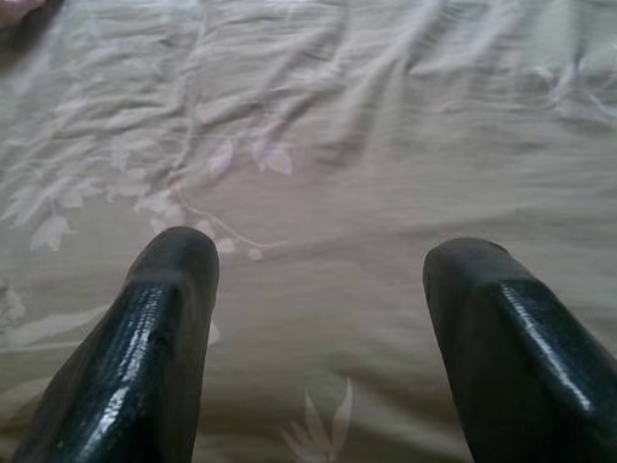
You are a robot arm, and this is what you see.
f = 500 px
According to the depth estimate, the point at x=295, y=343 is 305 millimetres from the camera.
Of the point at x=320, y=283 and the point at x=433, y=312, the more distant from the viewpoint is the point at x=320, y=283.
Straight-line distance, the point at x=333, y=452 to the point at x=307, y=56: 327 millimetres.
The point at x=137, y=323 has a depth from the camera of 63 millimetres.
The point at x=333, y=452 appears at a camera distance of 294 millimetres.
